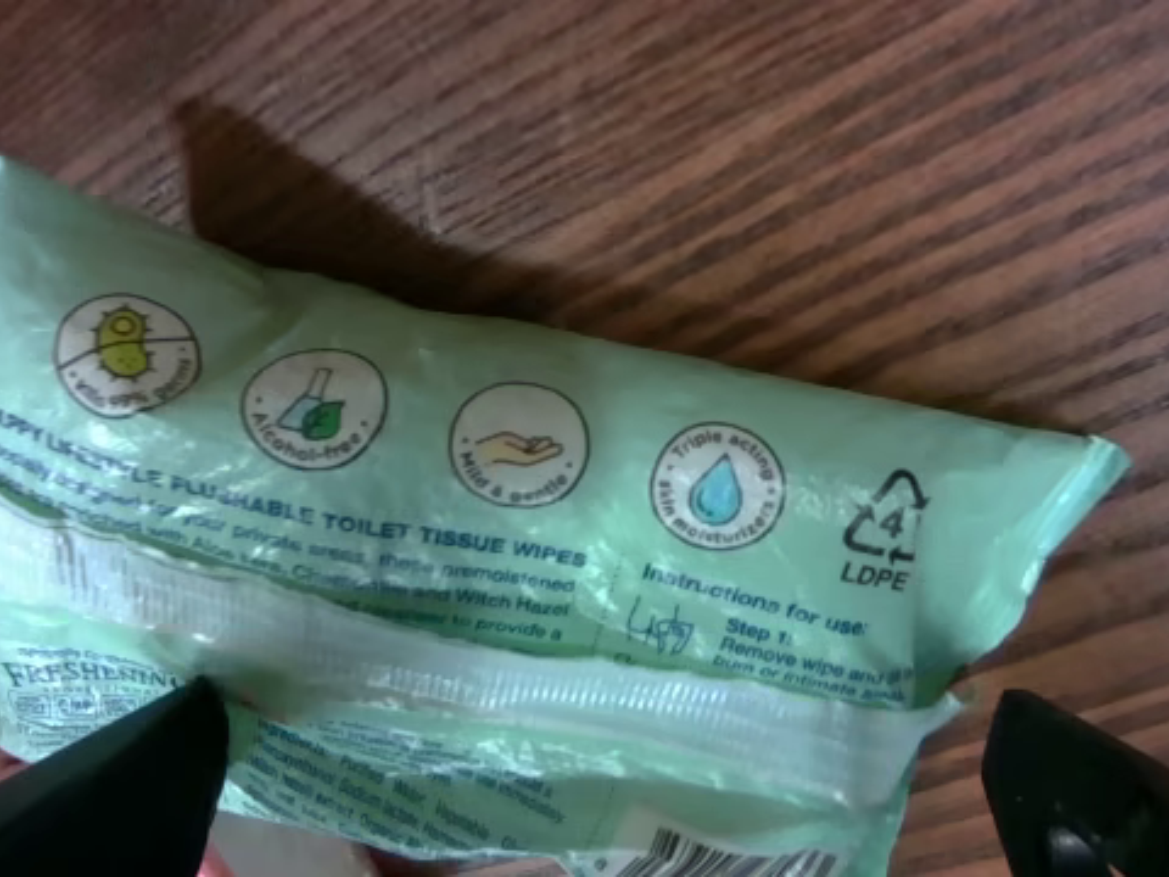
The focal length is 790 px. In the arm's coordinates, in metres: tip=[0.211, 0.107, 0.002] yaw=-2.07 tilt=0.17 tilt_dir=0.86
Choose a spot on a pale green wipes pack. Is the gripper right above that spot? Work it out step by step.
Pale green wipes pack: pixel (590, 583)
Spot straight below the gripper: (604, 725)
Gap right in the picture ≈ 0.000 m
Gap up in the picture ≈ 0.026 m
Picture right, in the arm's axes = (cos(yaw), sin(yaw)) = (cos(-2.07), sin(-2.07)) = (-0.479, -0.878)
Picture up, in the arm's axes = (-sin(yaw), cos(yaw)) = (0.878, -0.479)
Move = gap right * picture right + gap up * picture up = 0.000 * (-0.479, -0.878) + 0.026 * (0.878, -0.479) = (0.023, -0.012) m
Goal = tip + move = (0.211, 0.107) + (0.023, -0.012) = (0.234, 0.095) m
Distance to move = sqrt(0.023^2 + (-0.012)^2) = 0.026 m
Lined up (within 0.02 m)? 0.026 >= 0.02, so no
